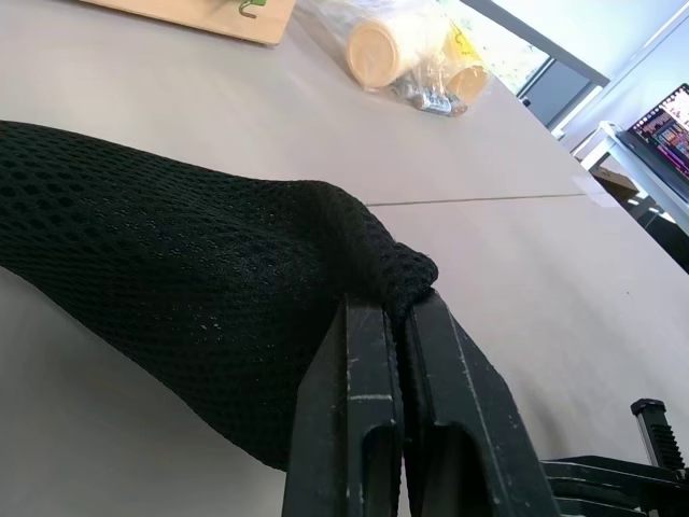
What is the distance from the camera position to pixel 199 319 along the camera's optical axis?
0.345 feet

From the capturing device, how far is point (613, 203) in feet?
1.913

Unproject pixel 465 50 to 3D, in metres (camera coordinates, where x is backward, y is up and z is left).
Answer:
(-0.398, 0.199, -0.114)

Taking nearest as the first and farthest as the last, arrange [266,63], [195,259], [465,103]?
1. [195,259]
2. [266,63]
3. [465,103]

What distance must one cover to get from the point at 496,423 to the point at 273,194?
0.094m

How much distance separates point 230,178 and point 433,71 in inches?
11.94

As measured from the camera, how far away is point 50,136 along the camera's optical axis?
0.130 metres

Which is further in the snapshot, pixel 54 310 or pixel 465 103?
pixel 465 103

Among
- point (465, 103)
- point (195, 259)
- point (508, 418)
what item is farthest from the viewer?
point (465, 103)

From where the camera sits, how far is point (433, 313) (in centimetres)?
7.4

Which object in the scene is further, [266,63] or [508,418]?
[266,63]

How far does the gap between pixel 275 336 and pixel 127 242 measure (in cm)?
4.6

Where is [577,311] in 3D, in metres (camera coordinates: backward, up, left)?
(-0.317, -0.038, -0.175)

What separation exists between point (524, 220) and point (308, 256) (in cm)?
31.9

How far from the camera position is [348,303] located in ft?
0.252

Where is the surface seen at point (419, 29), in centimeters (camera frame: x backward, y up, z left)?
(-34.7, 19.0, -6.1)

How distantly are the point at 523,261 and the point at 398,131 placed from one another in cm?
14.4

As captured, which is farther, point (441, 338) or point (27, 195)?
point (27, 195)

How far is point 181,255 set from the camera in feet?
0.350

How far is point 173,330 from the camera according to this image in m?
0.108

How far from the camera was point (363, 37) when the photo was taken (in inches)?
13.15

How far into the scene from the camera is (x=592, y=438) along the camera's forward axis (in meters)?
0.232

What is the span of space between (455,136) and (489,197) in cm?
8.9
